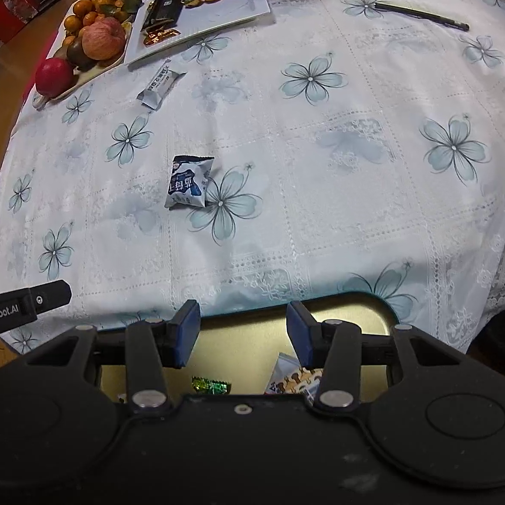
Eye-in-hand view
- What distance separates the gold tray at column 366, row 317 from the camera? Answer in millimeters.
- 247mm
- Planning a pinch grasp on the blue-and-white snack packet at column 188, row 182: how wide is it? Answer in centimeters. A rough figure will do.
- 4cm
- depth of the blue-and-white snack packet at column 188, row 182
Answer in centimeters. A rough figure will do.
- 32cm
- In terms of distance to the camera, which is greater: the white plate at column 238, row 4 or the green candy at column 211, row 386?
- the white plate
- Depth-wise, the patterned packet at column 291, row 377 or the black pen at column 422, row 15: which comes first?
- the patterned packet
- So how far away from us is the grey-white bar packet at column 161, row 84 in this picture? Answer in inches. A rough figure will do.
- 16in
